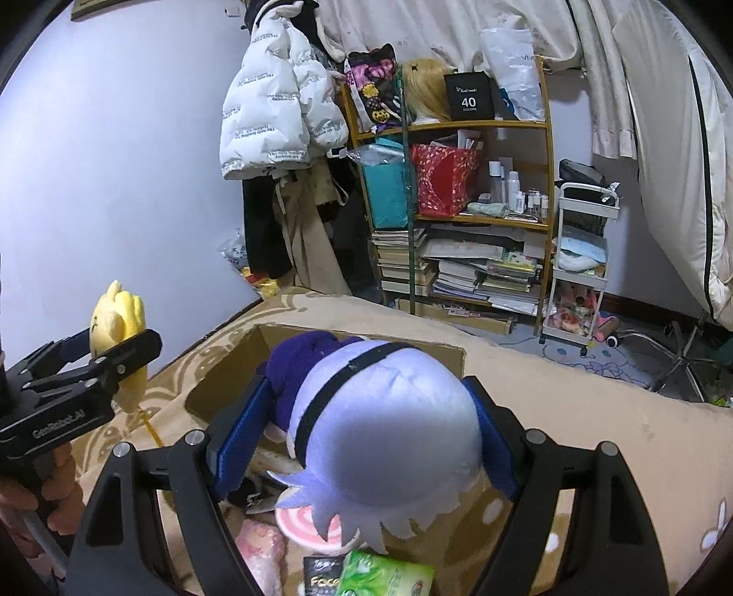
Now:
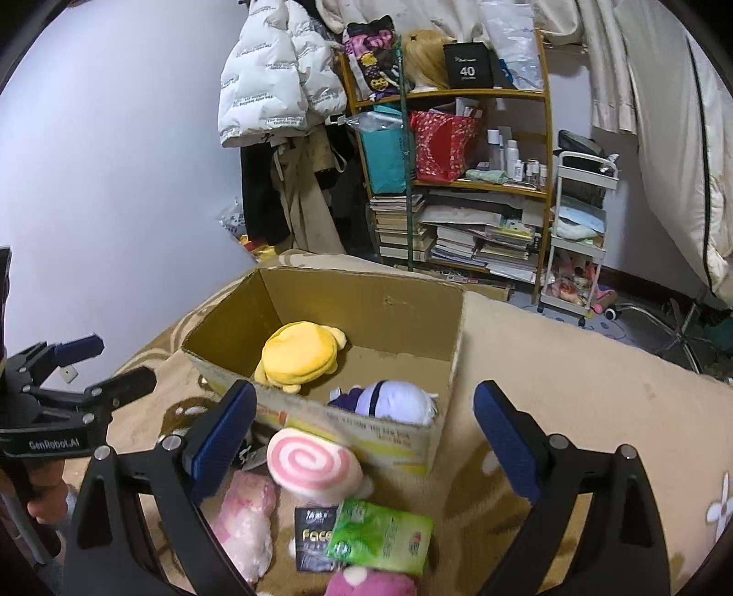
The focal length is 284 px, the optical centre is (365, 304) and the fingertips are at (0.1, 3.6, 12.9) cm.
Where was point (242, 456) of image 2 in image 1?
[251, 499]
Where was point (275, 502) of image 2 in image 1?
[284, 550]
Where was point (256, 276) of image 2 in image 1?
[255, 332]
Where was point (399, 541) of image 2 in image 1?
[402, 588]
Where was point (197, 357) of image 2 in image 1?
[198, 417]
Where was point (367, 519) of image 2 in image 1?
[373, 570]
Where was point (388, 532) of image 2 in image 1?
[392, 581]
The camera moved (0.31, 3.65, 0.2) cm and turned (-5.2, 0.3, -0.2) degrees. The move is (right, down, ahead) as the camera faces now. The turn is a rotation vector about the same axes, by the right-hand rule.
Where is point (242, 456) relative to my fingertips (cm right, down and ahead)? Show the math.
Match in image 1: (251, 499)
Lens distortion: too large to triangulate
Depth ≈ 23.7 cm
Right of the camera ≈ -12.5 cm
Down from the camera ≈ 15.4 cm
Offset = (right, down, depth) − fingertips = (-12.5, 15.4, 23.7) − (0.1, 3.6, 12.9) = (-12.6, 11.8, 10.8) cm
Between the fingers? no
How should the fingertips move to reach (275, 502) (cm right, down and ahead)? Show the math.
Match in image 1: (284, 550)
Lens distortion: too large to triangulate
Depth ≈ 21.2 cm
Right of the camera ≈ -8.6 cm
Down from the camera ≈ 18.9 cm
Offset = (right, down, depth) − fingertips = (-8.6, 18.9, 21.2) − (0.1, 3.6, 12.9) = (-8.7, 15.3, 8.3) cm
Between the fingers? no
